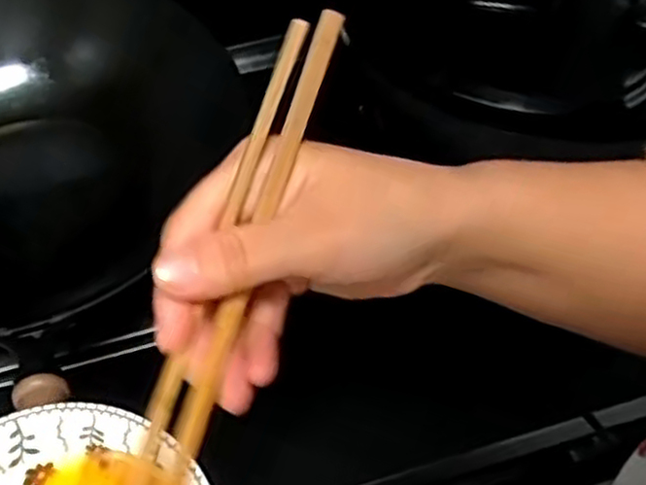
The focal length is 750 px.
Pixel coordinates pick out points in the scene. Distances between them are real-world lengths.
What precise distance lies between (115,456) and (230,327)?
0.076 metres

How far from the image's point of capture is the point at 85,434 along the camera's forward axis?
284 mm

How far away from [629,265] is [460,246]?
79mm

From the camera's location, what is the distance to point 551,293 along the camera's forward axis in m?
0.314

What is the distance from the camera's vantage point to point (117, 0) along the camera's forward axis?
1.988 ft

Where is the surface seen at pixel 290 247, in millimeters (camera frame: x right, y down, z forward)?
(-11, 2, 242)

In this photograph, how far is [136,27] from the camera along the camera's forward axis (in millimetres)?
598

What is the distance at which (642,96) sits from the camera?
0.615 meters

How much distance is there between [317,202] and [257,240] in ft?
0.077

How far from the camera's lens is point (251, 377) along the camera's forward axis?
0.262 m

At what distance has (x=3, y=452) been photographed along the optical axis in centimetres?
27.5

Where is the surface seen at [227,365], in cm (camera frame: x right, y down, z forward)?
(-3.5, 4.4, 26.3)

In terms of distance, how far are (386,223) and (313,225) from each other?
2.6 centimetres

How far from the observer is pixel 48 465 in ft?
0.948

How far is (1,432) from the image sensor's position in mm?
271

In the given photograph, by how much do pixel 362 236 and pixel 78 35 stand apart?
0.446 metres

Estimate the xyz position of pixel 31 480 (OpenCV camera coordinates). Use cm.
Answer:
(-11.8, 9.6, 28.7)
